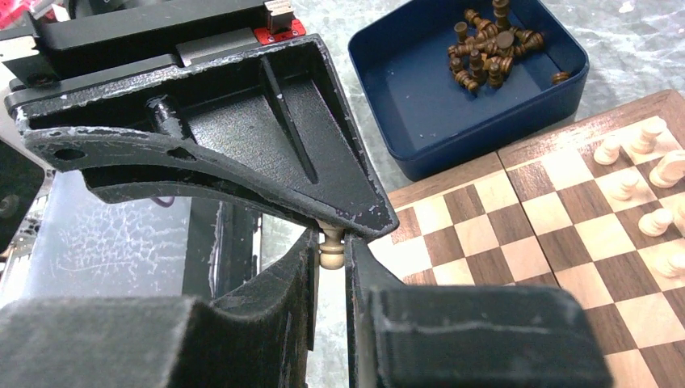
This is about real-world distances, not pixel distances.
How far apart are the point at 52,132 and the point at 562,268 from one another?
1.028 feet

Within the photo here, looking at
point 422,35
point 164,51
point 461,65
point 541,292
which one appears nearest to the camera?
point 541,292

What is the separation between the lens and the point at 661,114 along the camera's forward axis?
280mm

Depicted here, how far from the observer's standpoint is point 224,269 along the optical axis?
1.408 feet

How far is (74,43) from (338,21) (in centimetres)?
46.4

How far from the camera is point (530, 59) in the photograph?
0.368 meters

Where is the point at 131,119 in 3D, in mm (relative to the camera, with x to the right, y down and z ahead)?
(-74, -25, 118)

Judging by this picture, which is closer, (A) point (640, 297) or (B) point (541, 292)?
(B) point (541, 292)

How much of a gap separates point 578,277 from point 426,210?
0.431ft

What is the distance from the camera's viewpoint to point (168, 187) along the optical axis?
0.147 meters

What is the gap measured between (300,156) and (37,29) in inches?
3.38

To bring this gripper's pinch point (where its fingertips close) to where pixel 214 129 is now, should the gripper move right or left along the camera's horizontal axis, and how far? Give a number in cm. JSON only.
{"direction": "left", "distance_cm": 4.4}

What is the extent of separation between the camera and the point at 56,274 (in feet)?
1.841

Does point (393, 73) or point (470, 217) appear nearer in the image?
point (470, 217)

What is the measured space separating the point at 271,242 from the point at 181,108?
31.1 cm

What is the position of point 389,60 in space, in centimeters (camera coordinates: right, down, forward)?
(5.2, -16.7, 44.3)

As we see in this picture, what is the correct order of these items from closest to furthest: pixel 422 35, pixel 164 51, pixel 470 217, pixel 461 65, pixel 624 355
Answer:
1. pixel 164 51
2. pixel 624 355
3. pixel 470 217
4. pixel 461 65
5. pixel 422 35

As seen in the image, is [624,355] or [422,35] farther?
[422,35]

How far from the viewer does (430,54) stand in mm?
424

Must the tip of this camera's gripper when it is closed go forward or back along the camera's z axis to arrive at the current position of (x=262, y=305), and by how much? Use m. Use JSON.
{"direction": "back", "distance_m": 0.079}

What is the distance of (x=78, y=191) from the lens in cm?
62.7

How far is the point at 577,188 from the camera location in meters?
0.286

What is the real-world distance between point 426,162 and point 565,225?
0.415 ft

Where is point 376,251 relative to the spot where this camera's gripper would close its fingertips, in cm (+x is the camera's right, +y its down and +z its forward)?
(3.2, 3.9, 18.9)

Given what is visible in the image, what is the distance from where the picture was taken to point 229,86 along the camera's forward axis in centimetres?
13.0

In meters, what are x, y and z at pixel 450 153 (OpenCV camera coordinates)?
(0.096, -0.036, 0.331)

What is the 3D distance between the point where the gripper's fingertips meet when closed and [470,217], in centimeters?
20.0
